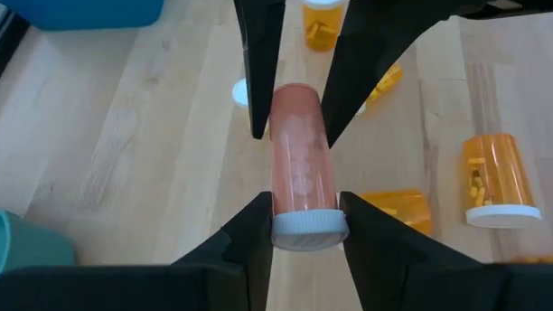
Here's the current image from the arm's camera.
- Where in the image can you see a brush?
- I can't spot any brush.
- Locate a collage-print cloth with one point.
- This image doesn't seem to have a collage-print cloth in it.
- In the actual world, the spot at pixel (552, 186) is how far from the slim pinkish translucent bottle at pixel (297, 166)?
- approx 0.270 m
